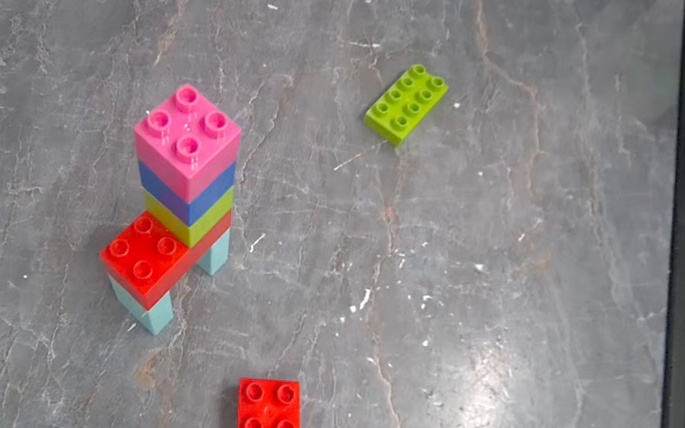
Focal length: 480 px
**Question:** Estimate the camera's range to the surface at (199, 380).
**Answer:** The surface at (199, 380) sits about 0.251 m away.

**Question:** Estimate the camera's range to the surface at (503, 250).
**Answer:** The surface at (503, 250) sits about 0.344 m away.

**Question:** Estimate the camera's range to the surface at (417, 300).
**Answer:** The surface at (417, 300) sits about 0.311 m away.

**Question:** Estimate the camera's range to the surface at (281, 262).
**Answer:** The surface at (281, 262) sits about 0.299 m away.

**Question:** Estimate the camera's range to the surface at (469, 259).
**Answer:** The surface at (469, 259) sits about 0.335 m away.

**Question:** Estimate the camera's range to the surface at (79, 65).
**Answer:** The surface at (79, 65) sits about 0.334 m away.

